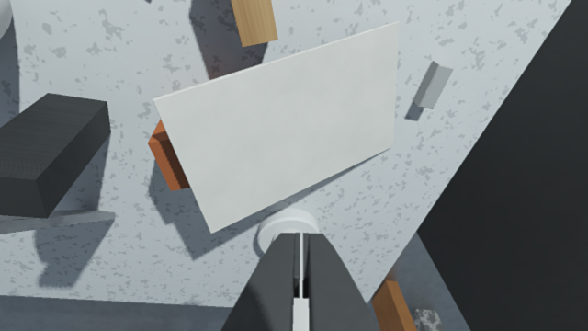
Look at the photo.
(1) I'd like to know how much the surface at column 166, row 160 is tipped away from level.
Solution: 0°
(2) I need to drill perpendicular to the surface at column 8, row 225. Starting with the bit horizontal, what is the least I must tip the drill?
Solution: 0°
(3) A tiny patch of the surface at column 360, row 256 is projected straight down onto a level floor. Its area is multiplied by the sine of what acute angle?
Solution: 90°
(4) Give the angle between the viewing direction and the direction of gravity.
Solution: 36°
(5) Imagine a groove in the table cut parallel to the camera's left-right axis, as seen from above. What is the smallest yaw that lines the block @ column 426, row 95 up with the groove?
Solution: 77°
